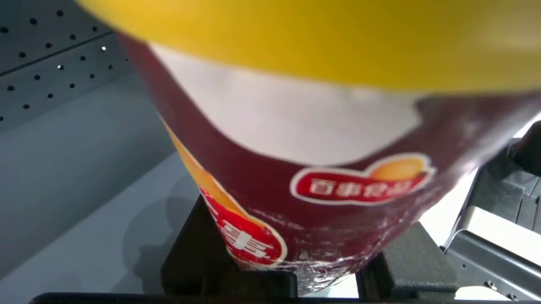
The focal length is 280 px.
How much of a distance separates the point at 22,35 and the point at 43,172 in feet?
0.435

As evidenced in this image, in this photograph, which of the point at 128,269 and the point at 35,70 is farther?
the point at 35,70

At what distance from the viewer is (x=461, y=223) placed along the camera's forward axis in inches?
14.93

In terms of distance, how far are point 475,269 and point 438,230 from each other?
0.061 m

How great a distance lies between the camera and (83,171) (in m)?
0.264

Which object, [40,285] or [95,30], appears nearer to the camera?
[40,285]

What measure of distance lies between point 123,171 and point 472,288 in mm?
416

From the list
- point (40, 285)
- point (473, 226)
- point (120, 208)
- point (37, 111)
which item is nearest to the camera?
point (40, 285)

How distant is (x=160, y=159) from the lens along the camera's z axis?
28.4cm

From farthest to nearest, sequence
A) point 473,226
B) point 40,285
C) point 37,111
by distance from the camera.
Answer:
point 473,226, point 37,111, point 40,285

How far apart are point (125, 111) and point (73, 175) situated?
0.094 meters

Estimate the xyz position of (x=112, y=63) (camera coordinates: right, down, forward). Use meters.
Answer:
(-0.197, -0.116, 0.343)

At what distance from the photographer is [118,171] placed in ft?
0.880

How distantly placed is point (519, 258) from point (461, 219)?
0.073 metres

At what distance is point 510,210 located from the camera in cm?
38.7

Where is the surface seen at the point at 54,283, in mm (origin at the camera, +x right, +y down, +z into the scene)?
(-159, 94, 203)

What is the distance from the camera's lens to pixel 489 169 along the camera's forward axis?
43.2 cm

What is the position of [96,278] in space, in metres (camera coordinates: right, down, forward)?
(-0.131, 0.093, 0.208)

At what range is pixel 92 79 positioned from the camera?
332 mm

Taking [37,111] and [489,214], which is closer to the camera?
[37,111]

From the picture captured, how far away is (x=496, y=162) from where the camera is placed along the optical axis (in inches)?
17.18

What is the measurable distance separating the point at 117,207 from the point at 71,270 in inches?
2.26

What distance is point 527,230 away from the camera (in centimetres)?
36.3
